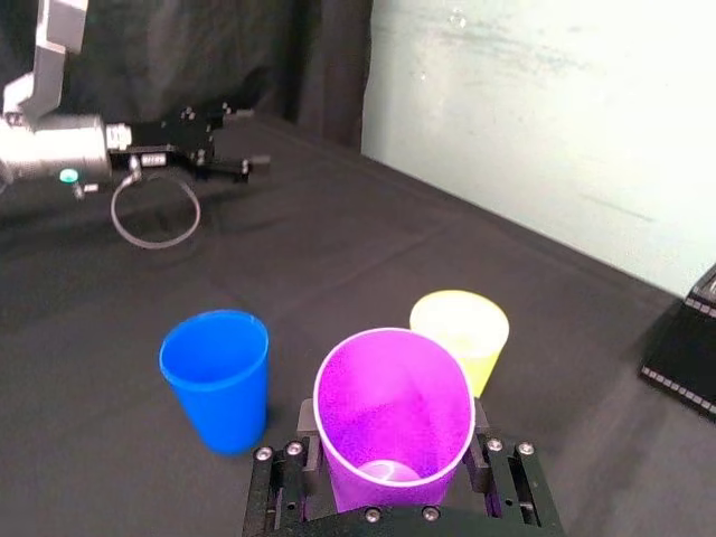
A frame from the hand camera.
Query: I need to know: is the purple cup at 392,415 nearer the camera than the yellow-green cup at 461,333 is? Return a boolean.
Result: True
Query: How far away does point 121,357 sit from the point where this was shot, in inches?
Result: About 14.3 in.
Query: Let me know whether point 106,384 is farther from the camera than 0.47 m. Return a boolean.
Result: False
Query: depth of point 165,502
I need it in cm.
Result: About 27.0 cm.
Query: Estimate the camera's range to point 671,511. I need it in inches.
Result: About 10.9 in.
